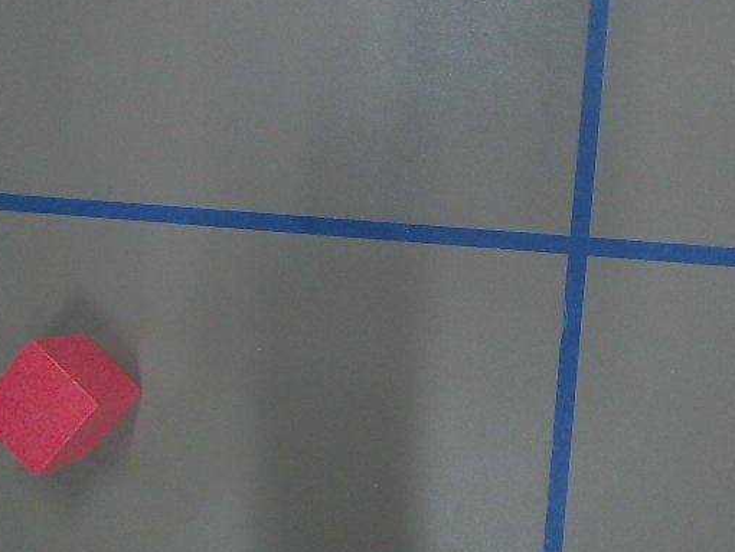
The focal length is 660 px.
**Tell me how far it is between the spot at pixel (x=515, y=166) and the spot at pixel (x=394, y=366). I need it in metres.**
0.129

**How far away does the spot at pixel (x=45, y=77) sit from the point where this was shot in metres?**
0.396

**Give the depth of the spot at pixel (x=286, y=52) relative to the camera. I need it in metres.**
0.380

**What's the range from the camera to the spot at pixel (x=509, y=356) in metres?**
0.362

